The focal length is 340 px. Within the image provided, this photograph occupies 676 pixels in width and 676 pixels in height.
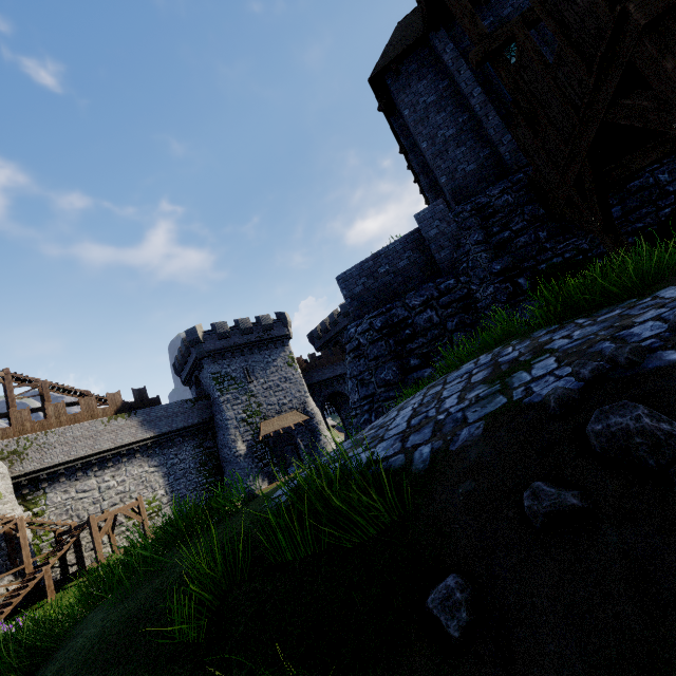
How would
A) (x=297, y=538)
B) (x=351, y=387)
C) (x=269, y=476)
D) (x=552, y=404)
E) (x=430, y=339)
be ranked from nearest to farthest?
(x=552, y=404), (x=297, y=538), (x=430, y=339), (x=351, y=387), (x=269, y=476)

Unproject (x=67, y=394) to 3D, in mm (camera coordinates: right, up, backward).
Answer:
(-23108, -4820, -28828)

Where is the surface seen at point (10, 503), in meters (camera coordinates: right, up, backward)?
(-19.95, -10.06, -20.56)

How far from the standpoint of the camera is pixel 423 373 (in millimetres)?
9625

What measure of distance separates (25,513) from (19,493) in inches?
55.2

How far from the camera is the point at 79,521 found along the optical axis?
79.4ft

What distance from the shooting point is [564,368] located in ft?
8.29

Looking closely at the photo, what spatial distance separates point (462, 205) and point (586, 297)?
7503mm

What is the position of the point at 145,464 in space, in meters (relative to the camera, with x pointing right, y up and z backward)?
(-16.26, -10.65, -28.52)

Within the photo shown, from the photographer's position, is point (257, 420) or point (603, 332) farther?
point (257, 420)

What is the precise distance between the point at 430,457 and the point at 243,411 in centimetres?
3355

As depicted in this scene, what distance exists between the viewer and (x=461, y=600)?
1.54m

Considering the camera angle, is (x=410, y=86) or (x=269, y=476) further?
(x=269, y=476)

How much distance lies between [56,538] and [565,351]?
97.6ft

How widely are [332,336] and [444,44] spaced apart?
3943 cm

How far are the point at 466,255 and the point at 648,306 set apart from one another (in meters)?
7.46

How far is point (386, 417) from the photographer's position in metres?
4.61

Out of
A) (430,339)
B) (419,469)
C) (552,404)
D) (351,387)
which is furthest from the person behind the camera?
(351,387)

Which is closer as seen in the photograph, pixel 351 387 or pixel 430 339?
pixel 430 339

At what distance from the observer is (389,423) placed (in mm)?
4082

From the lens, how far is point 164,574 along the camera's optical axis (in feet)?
10.9

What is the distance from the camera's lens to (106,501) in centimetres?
2569

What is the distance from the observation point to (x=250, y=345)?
1446 inches
